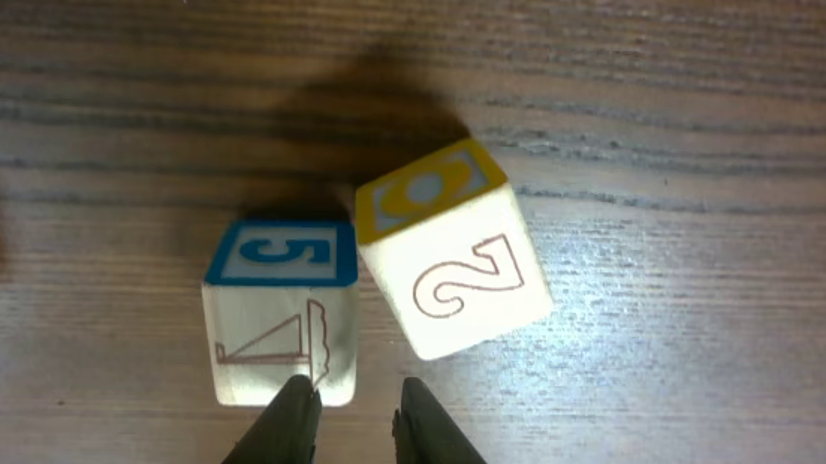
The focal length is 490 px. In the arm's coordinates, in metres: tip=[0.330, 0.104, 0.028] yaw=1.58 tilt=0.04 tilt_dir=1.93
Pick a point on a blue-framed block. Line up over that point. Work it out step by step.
Blue-framed block: pixel (276, 253)
Spot straight below the gripper: (351, 381)
Error right in the picture: about -0.016 m
Error up in the picture: about 0.023 m
Picture right, in the arm's axes = (cos(yaw), sin(yaw)) = (cos(1.58), sin(1.58)) = (-0.009, 1.000)
Picture up, in the arm's axes = (-sin(yaw), cos(yaw)) = (-1.000, -0.009)
Move = error right * picture right + error up * picture up = -0.016 * (-0.009, 1.000) + 0.023 * (-1.000, -0.009) = (-0.023, -0.016) m
Goal = tip + move = (0.330, 0.104) + (-0.023, -0.016) = (0.307, 0.088) m
Distance to move = sqrt((-0.023)^2 + (-0.016)^2) = 0.028 m
Already lined up (within 0.02 m)? 0.028 >= 0.02, so no
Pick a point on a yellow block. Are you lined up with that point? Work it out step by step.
Yellow block: pixel (455, 174)
Spot straight below the gripper: (351, 381)
Error right in the picture: about 0.020 m
Error up in the picture: about 0.040 m
Picture right, in the arm's axes = (cos(yaw), sin(yaw)) = (cos(1.58), sin(1.58)) = (-0.009, 1.000)
Picture up, in the arm's axes = (-sin(yaw), cos(yaw)) = (-1.000, -0.009)
Move = error right * picture right + error up * picture up = 0.020 * (-0.009, 1.000) + 0.040 * (-1.000, -0.009) = (-0.040, 0.020) m
Goal = tip + move = (0.330, 0.104) + (-0.040, 0.020) = (0.290, 0.124) m
Distance to move = sqrt((-0.040)^2 + 0.020^2) = 0.045 m
Lined up (within 0.02 m)? 0.045 >= 0.02, so no
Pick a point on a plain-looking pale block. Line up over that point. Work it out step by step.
Plain-looking pale block: pixel (445, 247)
Spot straight below the gripper: (351, 381)
Error right in the picture: about 0.016 m
Error up in the picture: about 0.031 m
Picture right, in the arm's axes = (cos(yaw), sin(yaw)) = (cos(1.58), sin(1.58)) = (-0.009, 1.000)
Picture up, in the arm's axes = (-sin(yaw), cos(yaw)) = (-1.000, -0.009)
Move = error right * picture right + error up * picture up = 0.016 * (-0.009, 1.000) + 0.031 * (-1.000, -0.009) = (-0.031, 0.016) m
Goal = tip + move = (0.330, 0.104) + (-0.031, 0.016) = (0.299, 0.120) m
Distance to move = sqrt((-0.031)^2 + 0.016^2) = 0.035 m
Already lined up (within 0.02 m)? 0.035 >= 0.02, so no
